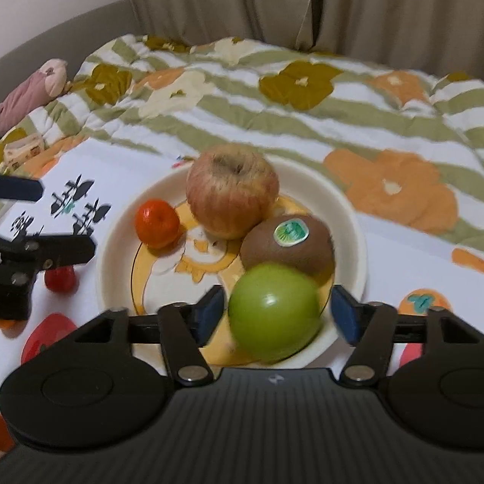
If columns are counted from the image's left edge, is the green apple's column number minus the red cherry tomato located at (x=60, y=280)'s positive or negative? positive
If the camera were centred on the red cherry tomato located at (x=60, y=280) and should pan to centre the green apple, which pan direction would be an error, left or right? left
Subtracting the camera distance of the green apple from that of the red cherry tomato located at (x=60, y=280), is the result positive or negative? positive
